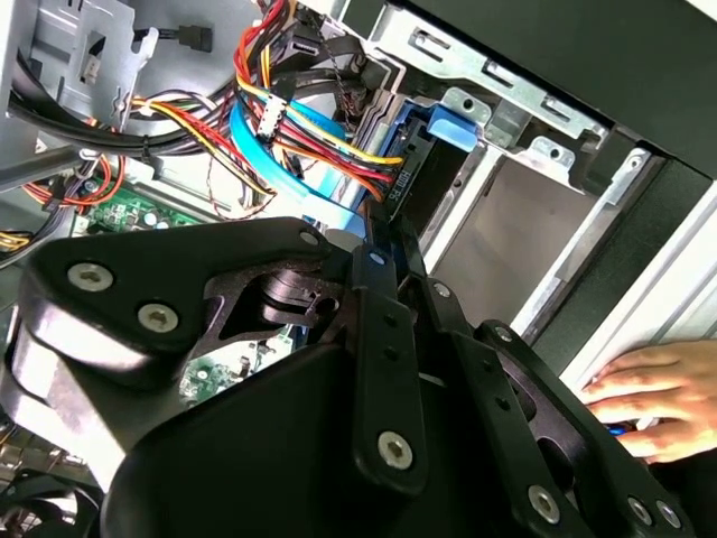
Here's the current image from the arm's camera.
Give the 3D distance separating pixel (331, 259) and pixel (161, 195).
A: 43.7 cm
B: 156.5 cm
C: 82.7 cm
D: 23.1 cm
D
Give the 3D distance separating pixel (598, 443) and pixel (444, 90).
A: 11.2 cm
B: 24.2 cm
A
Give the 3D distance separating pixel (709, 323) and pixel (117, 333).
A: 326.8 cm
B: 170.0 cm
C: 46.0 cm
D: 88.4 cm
C
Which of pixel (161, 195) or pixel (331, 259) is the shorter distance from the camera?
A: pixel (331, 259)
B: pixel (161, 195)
A
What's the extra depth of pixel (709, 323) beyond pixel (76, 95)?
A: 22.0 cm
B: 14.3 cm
B
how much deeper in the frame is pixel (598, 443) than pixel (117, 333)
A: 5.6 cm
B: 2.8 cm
B
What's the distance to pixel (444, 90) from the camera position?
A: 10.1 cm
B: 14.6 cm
B
